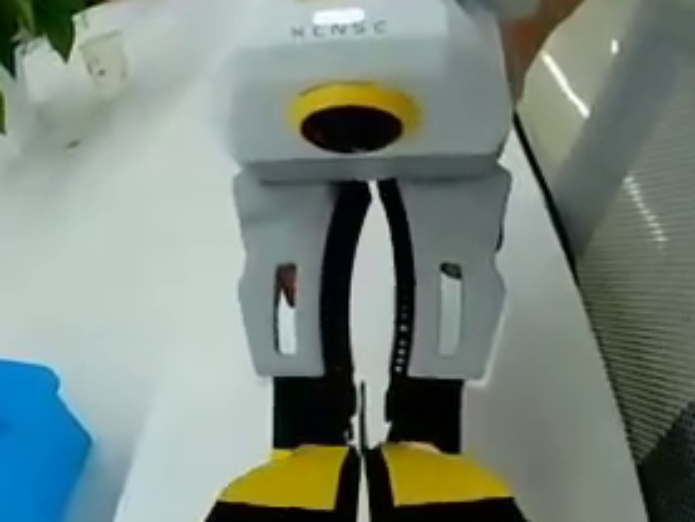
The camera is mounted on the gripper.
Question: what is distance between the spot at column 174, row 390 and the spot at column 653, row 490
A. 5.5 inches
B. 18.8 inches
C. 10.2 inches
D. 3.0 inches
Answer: C

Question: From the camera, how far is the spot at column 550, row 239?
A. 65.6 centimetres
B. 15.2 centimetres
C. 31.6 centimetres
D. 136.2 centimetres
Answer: C

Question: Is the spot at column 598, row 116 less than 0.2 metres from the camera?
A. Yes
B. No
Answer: B

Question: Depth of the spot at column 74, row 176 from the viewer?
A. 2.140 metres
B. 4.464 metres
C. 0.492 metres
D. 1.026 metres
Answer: C

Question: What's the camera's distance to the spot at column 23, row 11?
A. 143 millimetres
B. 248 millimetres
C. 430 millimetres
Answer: C

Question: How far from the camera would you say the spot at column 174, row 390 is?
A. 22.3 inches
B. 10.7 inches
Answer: B

